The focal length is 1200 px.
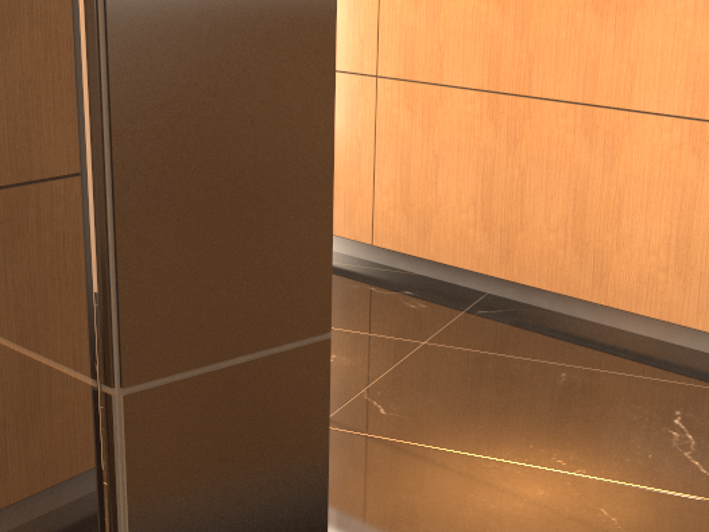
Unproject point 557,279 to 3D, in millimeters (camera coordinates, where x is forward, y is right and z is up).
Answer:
(5236, 893, -60)

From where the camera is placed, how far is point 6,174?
1450 millimetres

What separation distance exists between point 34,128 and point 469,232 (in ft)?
13.7

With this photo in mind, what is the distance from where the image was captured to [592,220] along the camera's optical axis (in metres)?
5.06

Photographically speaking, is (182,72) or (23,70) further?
(182,72)

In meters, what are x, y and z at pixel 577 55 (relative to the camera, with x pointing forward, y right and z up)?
(4.99, 0.92, 0.87)

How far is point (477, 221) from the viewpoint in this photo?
5.51 m

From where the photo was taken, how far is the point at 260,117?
1.71 metres

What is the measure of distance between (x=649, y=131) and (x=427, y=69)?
121 cm

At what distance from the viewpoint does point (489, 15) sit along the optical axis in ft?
17.3

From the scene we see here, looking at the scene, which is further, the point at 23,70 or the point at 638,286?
the point at 638,286

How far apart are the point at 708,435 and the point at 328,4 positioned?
2689 millimetres

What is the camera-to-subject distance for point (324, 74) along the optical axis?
1.78 metres

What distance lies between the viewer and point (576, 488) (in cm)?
353

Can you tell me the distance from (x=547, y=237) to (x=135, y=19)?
3.88 metres

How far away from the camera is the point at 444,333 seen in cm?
499

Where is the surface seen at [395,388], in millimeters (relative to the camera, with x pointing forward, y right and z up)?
(4329, 150, -447)

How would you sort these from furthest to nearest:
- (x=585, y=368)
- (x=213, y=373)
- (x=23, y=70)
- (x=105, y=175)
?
(x=585, y=368), (x=213, y=373), (x=105, y=175), (x=23, y=70)

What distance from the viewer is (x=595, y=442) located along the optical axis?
12.7 ft

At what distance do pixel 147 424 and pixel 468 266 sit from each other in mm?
4016

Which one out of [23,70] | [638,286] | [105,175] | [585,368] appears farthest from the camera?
[638,286]

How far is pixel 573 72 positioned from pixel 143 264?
3.69 metres

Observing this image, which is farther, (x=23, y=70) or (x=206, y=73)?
(x=206, y=73)
